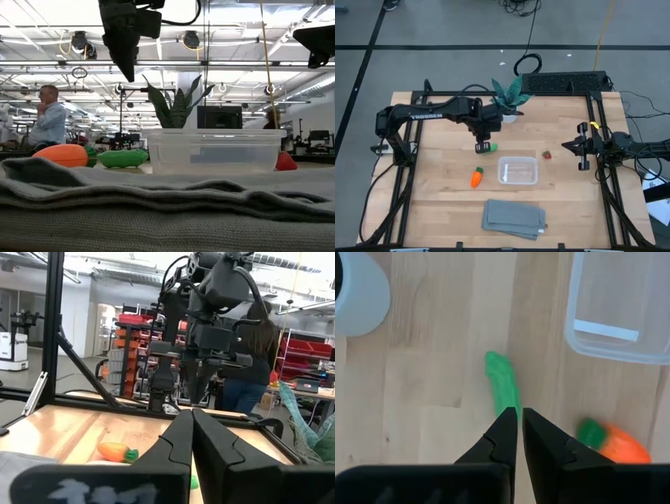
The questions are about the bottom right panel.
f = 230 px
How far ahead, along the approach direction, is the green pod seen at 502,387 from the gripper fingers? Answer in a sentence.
In the gripper's forward direction, the gap from the tips to the green pod seen at 502,387 measures 14.6 cm.
